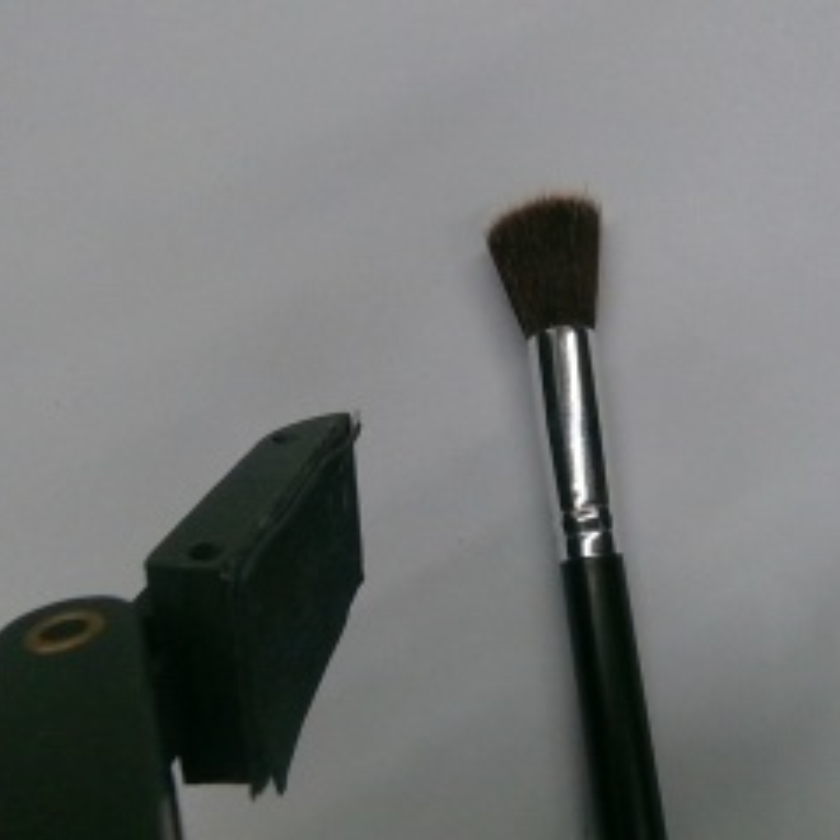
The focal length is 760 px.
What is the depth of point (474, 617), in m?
0.147
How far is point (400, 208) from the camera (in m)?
0.177
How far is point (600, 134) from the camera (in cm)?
18.1
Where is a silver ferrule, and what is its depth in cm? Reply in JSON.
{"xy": [561, 362], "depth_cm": 15.5}
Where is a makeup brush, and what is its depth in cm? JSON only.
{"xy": [547, 236], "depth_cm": 16.2}
